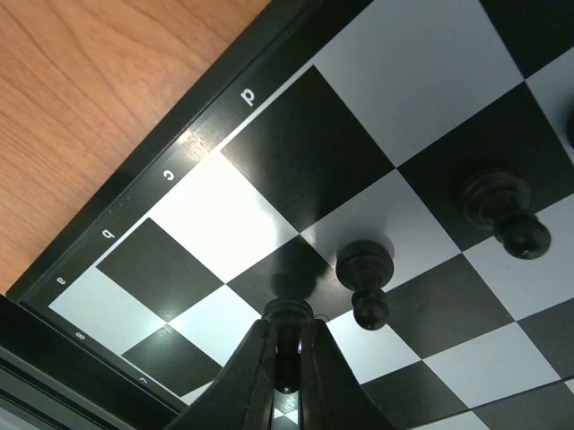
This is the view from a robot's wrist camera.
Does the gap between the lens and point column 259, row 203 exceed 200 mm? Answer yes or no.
no
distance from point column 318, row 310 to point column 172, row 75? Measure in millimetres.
83 mm
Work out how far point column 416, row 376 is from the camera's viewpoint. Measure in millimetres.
121 mm
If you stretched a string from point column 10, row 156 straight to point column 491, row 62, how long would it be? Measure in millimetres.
144 mm
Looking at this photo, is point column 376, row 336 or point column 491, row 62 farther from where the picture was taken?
point column 376, row 336
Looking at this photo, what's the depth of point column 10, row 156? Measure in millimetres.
118 mm
